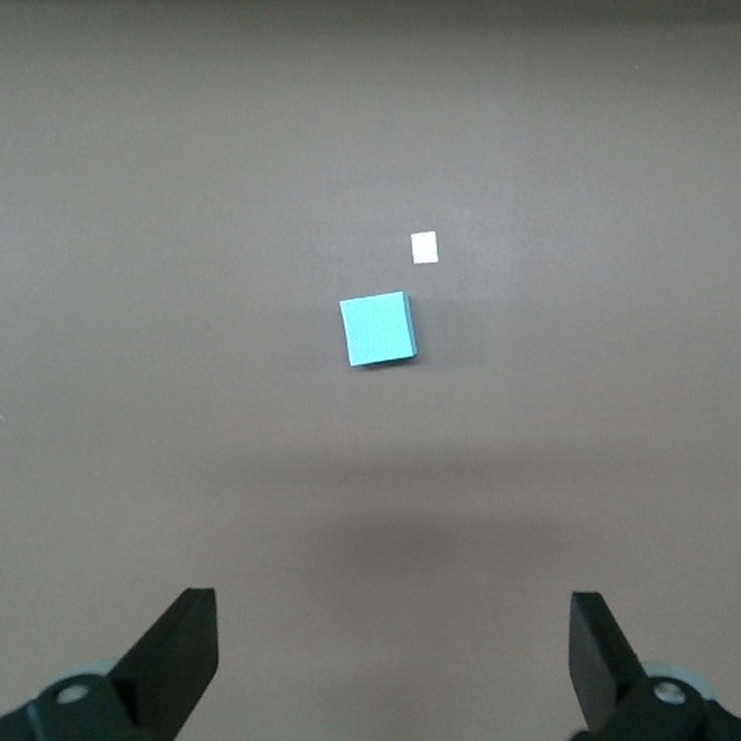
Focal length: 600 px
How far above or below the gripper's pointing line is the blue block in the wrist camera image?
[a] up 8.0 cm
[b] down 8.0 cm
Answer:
[a]
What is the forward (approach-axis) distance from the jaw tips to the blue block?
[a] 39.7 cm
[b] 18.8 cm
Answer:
[a]
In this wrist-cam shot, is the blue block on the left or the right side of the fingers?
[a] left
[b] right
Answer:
[a]
